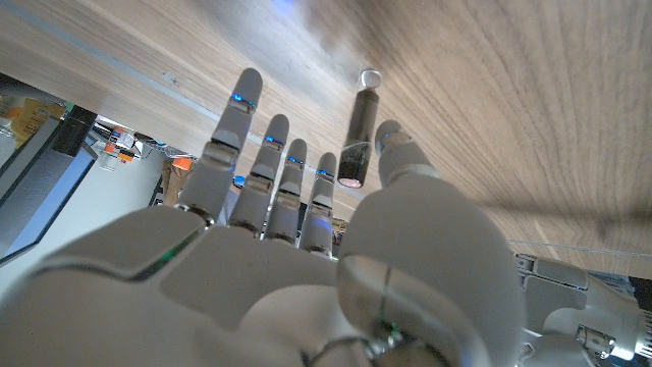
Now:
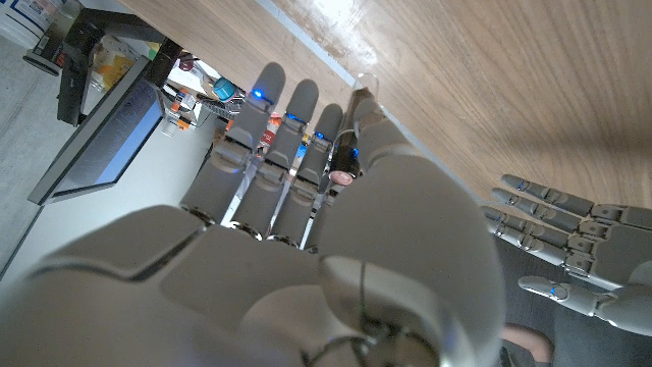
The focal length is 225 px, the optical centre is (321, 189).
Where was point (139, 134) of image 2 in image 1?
[63, 186]
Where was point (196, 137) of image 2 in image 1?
[142, 168]
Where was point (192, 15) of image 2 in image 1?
[97, 92]
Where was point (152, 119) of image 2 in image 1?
[79, 167]
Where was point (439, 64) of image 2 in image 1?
hidden
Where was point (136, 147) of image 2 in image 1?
[61, 199]
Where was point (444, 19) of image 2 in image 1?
[345, 123]
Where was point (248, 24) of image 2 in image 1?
[161, 105]
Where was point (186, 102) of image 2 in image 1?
[123, 142]
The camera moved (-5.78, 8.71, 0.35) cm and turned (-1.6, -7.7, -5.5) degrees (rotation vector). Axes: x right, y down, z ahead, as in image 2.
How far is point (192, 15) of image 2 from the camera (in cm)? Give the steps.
In image 1: (97, 92)
Lens distortion: small, but non-square pixels can throw off triangulation
Depth: about 35.6 cm
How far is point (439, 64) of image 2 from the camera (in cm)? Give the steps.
In image 1: hidden, so can't triangulate
Depth: about 26.3 cm
